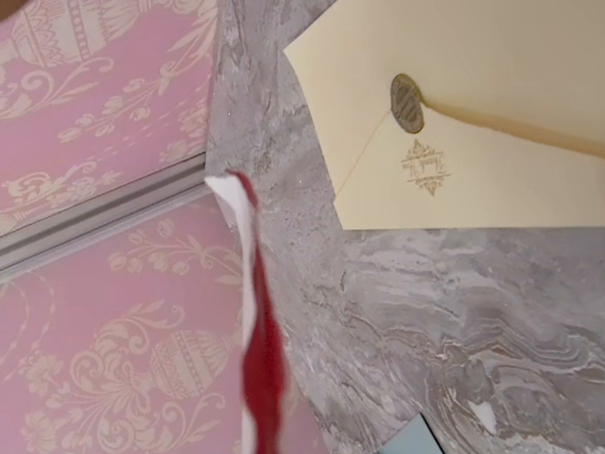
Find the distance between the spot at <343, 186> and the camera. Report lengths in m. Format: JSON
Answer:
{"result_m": 0.369}
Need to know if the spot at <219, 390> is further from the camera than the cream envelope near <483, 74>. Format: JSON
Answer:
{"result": true}
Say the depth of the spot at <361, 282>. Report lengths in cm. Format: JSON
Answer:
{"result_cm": 40.4}
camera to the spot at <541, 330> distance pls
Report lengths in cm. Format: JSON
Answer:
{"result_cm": 25.2}
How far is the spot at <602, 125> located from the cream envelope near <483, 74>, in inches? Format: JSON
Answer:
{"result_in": 2.0}
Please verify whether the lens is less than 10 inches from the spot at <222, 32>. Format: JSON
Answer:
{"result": false}
